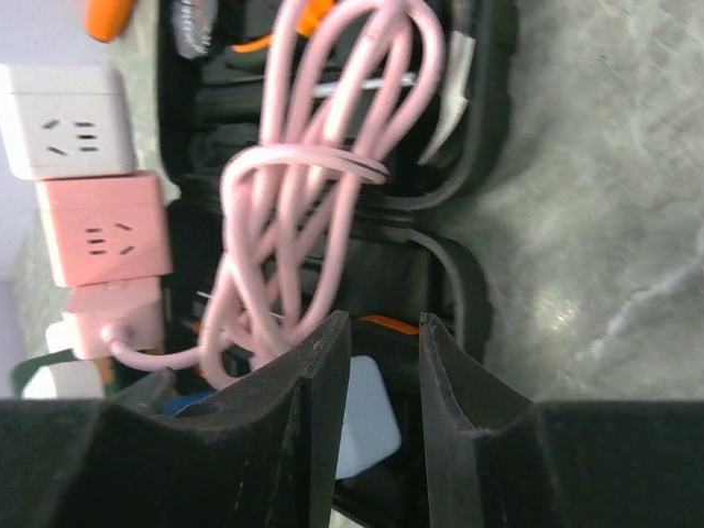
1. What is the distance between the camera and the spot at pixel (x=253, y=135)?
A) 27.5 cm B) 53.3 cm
A
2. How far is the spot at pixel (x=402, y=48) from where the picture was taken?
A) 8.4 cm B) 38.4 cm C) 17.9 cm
C
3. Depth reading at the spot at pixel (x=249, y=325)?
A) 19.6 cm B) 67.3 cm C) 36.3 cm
A
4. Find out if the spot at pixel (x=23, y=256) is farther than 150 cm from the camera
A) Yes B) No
B
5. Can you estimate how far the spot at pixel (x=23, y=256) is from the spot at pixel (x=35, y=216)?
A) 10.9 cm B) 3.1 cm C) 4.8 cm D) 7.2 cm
A
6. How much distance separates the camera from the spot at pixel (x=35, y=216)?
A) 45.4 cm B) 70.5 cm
B
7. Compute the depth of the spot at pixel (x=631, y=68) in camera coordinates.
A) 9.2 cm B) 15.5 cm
B
